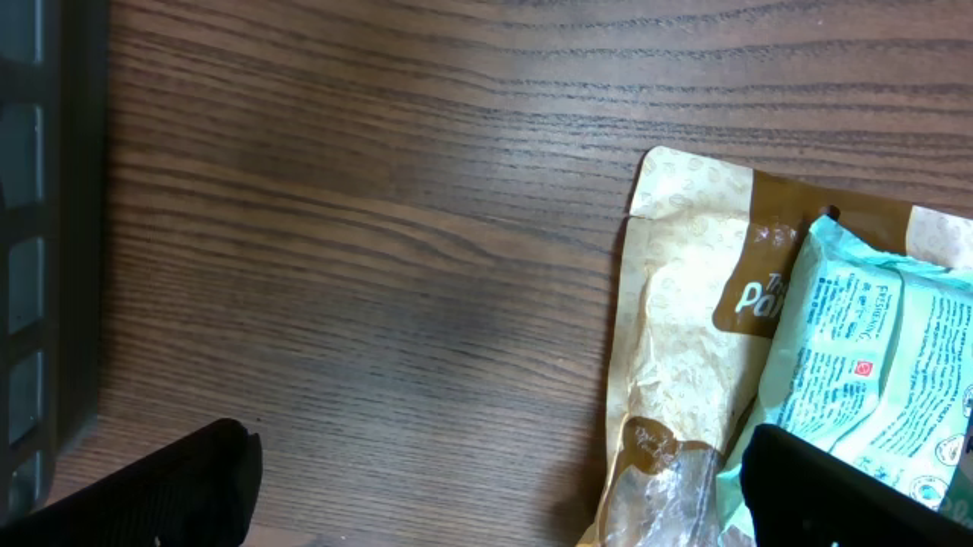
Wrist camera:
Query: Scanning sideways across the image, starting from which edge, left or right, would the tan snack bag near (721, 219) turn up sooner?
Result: right
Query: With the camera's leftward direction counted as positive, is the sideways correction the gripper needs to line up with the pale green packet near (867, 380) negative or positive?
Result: negative
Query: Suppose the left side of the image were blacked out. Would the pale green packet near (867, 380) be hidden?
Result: no
